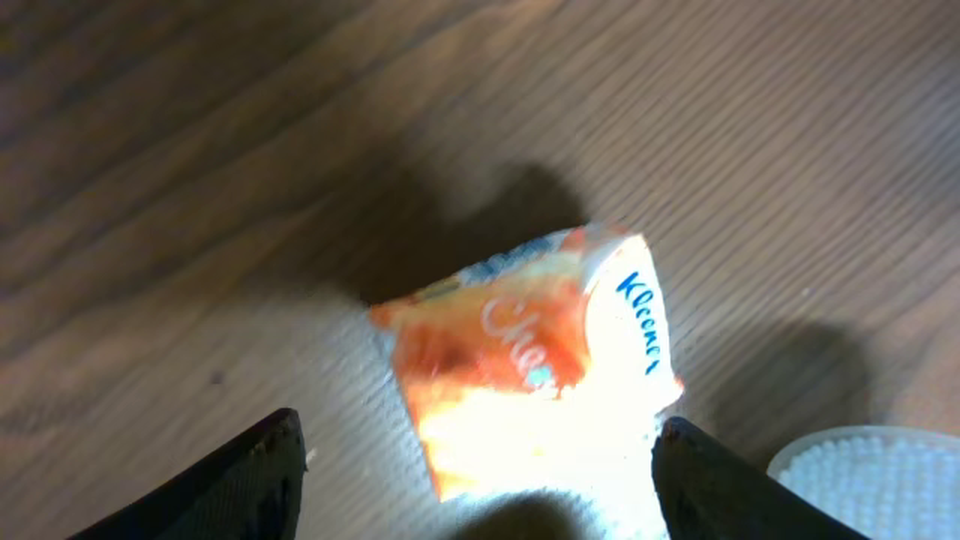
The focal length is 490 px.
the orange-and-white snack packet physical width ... 6.7 cm.
